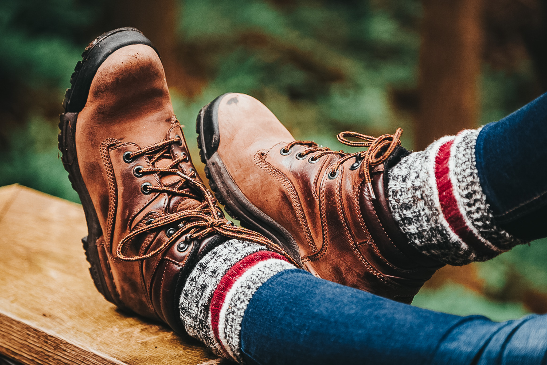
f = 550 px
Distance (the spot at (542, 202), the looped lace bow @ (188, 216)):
27.4 cm
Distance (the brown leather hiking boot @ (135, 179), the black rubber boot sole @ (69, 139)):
8.1 cm
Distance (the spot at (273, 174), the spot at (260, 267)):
13.3 cm
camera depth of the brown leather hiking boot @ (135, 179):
51.1 cm
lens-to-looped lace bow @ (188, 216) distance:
47.3 cm
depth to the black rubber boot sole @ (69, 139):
53.1 cm
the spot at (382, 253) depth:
44.2 cm
